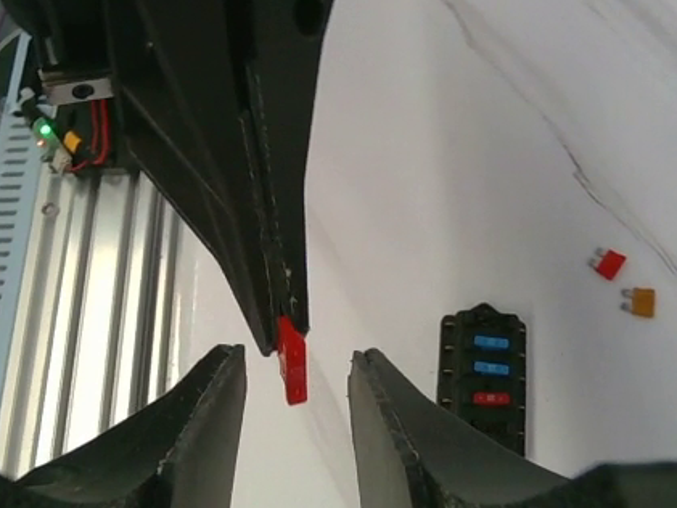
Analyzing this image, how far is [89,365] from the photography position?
41.2cm

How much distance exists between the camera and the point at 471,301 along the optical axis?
416 millimetres

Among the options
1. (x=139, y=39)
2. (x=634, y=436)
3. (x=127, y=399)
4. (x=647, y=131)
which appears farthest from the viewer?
(x=647, y=131)

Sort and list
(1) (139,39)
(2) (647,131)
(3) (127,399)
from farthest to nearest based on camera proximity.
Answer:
(2) (647,131) > (3) (127,399) > (1) (139,39)

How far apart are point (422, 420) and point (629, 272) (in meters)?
0.37

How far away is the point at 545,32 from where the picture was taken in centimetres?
49.9

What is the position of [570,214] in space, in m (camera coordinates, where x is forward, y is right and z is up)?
(0.437, 0.157, 0.026)

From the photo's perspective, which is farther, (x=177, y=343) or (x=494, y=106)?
(x=494, y=106)

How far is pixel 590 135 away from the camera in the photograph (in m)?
0.46

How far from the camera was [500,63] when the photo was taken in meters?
0.49

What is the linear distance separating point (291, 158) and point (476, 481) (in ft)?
0.32

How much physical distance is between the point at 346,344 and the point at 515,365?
0.11 metres

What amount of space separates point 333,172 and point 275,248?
1.027 ft

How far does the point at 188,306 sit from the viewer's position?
427 mm

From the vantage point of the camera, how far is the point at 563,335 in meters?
0.40

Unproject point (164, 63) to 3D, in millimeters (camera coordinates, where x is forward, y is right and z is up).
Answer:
(127, -35, 38)

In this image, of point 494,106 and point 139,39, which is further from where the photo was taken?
point 494,106

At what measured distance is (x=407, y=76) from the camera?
49.2 cm

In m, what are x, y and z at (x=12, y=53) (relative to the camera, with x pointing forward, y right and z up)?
(0.523, -0.275, 0.168)

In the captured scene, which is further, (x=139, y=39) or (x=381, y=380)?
(x=139, y=39)

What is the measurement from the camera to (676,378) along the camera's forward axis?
0.39m

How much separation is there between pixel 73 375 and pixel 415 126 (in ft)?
0.98

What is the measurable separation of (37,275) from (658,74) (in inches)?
18.65
